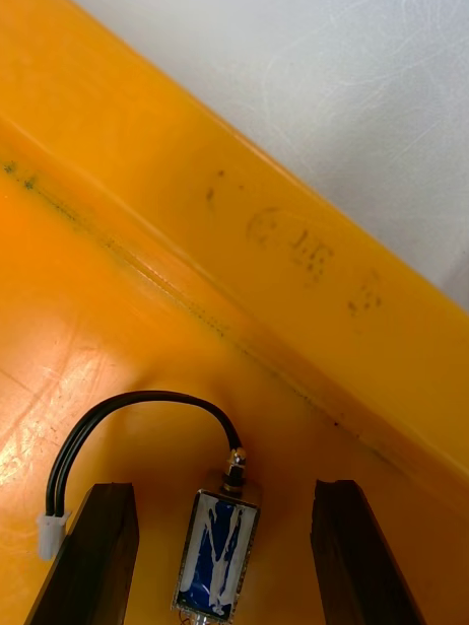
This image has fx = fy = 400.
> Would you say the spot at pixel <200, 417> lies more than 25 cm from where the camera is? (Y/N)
N.
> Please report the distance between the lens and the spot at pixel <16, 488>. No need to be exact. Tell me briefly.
It's 11 cm away.
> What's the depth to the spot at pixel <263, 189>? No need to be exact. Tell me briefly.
The spot at pixel <263, 189> sits about 4 cm away.
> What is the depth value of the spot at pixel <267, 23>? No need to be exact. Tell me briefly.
The spot at pixel <267, 23> sits about 11 cm away.
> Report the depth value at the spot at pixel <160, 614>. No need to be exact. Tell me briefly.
Looks like 11 cm.
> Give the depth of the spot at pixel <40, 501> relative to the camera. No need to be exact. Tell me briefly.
Maybe 11 cm.
